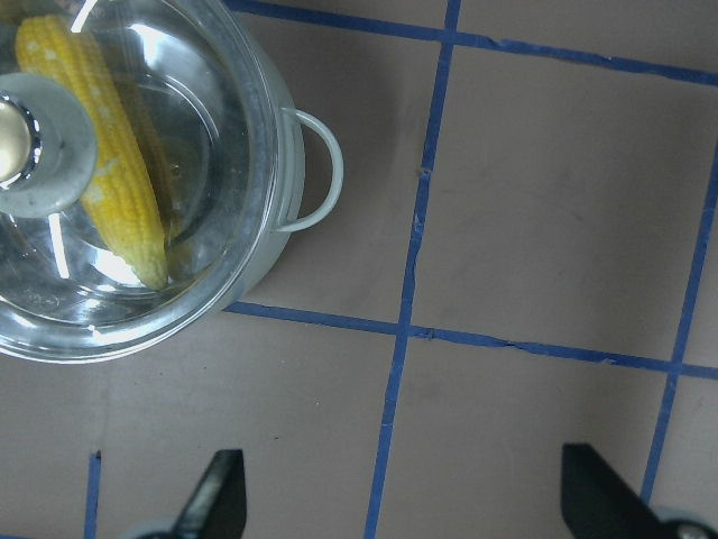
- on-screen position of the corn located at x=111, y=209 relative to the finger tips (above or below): above
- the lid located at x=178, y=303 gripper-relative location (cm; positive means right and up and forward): -11.9, 2.5, 14.6
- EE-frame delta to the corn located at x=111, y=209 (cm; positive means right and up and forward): -17.2, 8.1, 18.0
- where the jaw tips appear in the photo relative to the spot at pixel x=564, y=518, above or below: above
